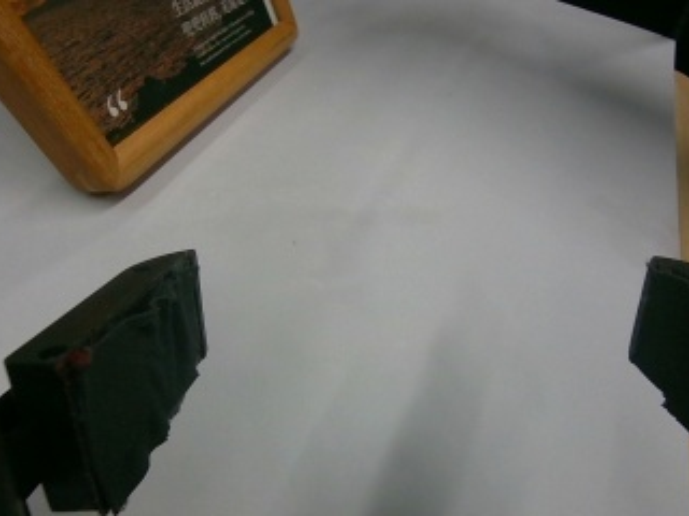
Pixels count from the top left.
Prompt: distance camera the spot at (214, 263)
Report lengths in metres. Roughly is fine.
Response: 0.18 metres

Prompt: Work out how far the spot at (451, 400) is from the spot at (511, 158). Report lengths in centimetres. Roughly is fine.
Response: 15 centimetres

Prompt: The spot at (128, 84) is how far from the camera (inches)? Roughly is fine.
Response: 8 inches

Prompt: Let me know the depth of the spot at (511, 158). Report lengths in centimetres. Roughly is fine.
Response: 25 centimetres

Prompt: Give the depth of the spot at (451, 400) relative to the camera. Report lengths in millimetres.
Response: 158 millimetres

